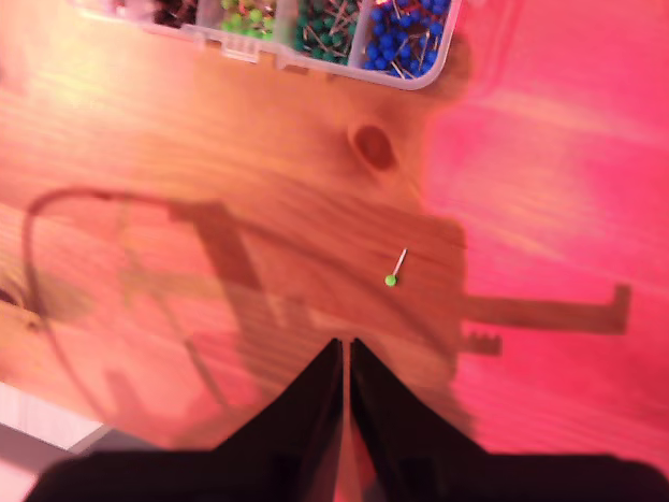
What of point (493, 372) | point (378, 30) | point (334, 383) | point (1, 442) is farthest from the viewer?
point (1, 442)

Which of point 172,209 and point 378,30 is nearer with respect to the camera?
point 378,30

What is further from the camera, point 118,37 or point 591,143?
point 118,37

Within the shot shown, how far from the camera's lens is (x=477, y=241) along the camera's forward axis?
16.6 cm

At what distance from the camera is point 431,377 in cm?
18.1

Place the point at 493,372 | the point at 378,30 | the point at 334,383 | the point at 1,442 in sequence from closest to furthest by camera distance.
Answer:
1. the point at 334,383
2. the point at 378,30
3. the point at 493,372
4. the point at 1,442

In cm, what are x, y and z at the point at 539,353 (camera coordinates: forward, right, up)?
(17.0, 7.2, -3.6)

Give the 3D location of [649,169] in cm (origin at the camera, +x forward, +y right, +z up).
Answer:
(15.0, 9.7, 2.5)

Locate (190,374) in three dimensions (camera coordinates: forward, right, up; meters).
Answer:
(0.205, -0.060, -0.052)

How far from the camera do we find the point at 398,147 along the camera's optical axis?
0.165 metres

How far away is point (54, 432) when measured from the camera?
9.06 inches

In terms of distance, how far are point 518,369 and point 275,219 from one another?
10.3 centimetres

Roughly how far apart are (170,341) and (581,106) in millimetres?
175

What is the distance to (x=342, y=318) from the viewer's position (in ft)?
0.604

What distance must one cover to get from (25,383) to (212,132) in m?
0.151

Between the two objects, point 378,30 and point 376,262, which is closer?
point 378,30

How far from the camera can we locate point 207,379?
204mm

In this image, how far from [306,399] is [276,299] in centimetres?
9.5

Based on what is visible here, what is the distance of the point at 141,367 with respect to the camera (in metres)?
0.210

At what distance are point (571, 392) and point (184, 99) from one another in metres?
0.174

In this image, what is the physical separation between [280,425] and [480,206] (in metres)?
0.107

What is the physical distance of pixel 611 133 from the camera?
15.0cm

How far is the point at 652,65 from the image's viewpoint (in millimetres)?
144
